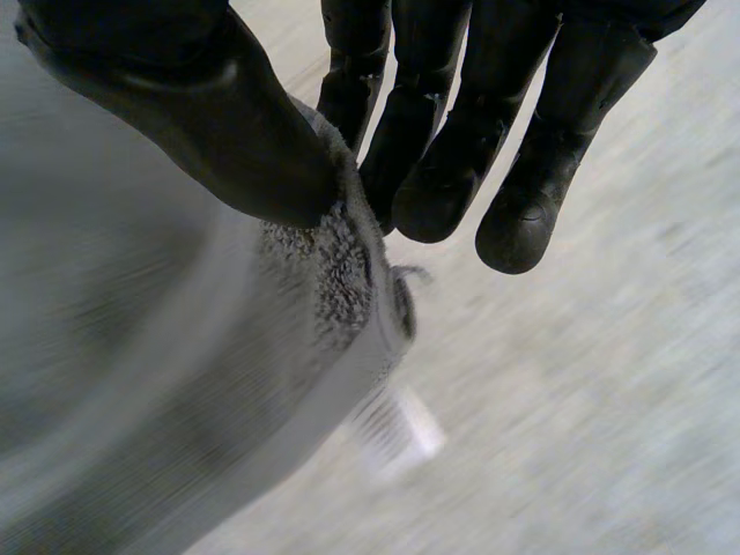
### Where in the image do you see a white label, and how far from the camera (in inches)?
(399,429), 21.0 inches

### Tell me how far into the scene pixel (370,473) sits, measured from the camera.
20.7 inches

